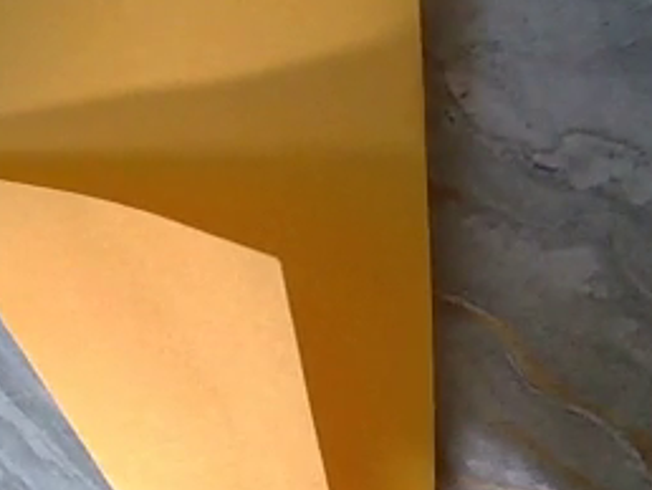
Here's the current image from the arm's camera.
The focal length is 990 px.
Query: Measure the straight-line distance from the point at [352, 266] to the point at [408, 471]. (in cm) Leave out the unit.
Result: 2.5
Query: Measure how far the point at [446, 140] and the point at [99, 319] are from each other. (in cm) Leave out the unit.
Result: 5.8
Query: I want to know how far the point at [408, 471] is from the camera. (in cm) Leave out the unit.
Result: 11.6
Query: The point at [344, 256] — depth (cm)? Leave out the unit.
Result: 11.4
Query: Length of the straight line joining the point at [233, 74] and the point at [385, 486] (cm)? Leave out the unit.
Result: 5.2
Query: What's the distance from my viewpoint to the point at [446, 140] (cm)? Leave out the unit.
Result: 10.7
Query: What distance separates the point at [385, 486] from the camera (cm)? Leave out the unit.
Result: 11.7
